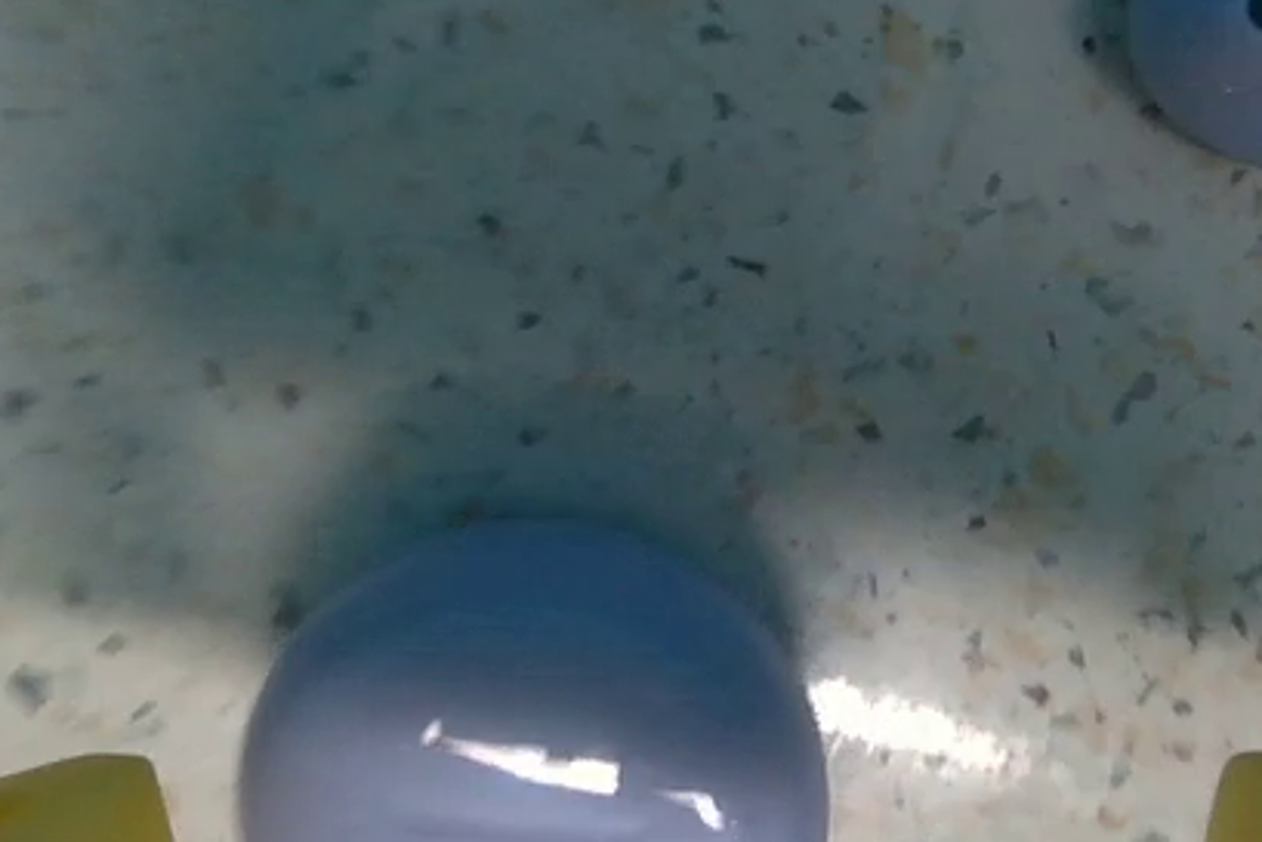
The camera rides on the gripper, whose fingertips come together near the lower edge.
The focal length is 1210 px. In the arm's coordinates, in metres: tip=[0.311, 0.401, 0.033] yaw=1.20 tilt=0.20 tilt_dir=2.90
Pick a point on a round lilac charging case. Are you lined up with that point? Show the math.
Round lilac charging case: pixel (535, 788)
Where the gripper would land: (685, 815)
Error right in the picture: about -0.011 m
Error up in the picture: about 0.002 m
Picture right, in the arm's axes = (cos(yaw), sin(yaw)) = (cos(1.20), sin(1.20)) = (0.362, 0.932)
Picture up, in the arm's axes = (-sin(yaw), cos(yaw)) = (-0.932, 0.362)
Move = error right * picture right + error up * picture up = -0.011 * (0.362, 0.932) + 0.002 * (-0.932, 0.362) = (-0.006, -0.010) m
Target = tip + move = (0.311, 0.401) + (-0.006, -0.010) = (0.305, 0.391) m
Distance to move = sqrt((-0.006)^2 + (-0.010)^2) = 0.012 m
Lined up (within 0.02 m)? 0.012 < 0.02, so yes
